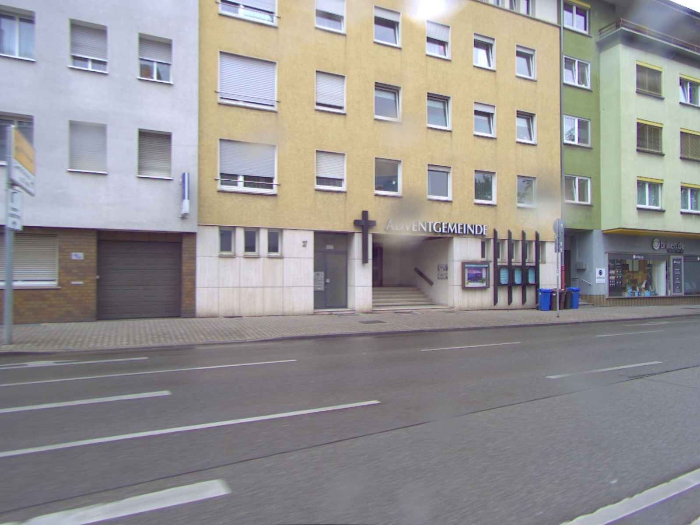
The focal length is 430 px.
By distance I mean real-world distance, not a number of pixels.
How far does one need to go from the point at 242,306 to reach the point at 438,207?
30.0ft

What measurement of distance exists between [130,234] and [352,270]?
26.0 ft

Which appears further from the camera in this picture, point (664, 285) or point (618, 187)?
point (664, 285)

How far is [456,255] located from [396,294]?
10.6 ft

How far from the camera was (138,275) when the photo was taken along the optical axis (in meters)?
13.6

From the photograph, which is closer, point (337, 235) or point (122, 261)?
point (122, 261)

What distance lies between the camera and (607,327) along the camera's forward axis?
1308cm

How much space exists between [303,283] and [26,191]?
8.92 meters

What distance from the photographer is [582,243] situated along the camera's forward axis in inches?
910

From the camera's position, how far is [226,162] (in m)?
14.7

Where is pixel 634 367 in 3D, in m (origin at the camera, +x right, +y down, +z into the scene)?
(4.48, 1.59, 7.06)

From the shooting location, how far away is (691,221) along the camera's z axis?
2484 cm

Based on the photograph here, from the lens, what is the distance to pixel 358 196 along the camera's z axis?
16.8m

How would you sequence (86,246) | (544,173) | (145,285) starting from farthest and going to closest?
1. (544,173)
2. (145,285)
3. (86,246)

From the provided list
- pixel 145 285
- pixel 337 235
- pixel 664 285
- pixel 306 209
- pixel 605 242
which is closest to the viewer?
pixel 145 285

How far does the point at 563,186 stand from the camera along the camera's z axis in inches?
957

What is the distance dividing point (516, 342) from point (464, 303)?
920 centimetres

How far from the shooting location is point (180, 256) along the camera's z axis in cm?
1390

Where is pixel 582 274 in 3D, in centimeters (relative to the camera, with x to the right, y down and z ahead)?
(1201, 59, 2308)

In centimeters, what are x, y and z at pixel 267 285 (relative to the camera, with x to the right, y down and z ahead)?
(-293, 76, 1516)

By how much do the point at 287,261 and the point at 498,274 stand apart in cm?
997

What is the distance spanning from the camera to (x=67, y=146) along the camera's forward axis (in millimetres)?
12534
